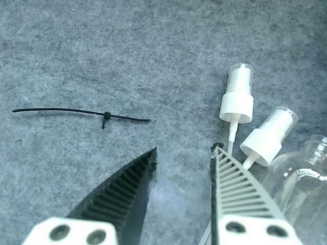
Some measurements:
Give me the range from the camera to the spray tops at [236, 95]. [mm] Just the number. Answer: 163
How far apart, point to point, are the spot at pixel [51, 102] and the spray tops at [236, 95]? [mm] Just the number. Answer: 146
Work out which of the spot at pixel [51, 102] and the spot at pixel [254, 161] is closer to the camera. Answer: spot at pixel [254, 161]
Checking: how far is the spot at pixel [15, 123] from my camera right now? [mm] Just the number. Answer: 188
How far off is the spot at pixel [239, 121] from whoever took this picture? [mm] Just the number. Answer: 165
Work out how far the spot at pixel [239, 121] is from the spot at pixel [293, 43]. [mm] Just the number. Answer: 85
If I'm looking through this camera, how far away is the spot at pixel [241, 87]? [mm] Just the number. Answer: 166
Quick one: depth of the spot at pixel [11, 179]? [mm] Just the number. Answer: 179
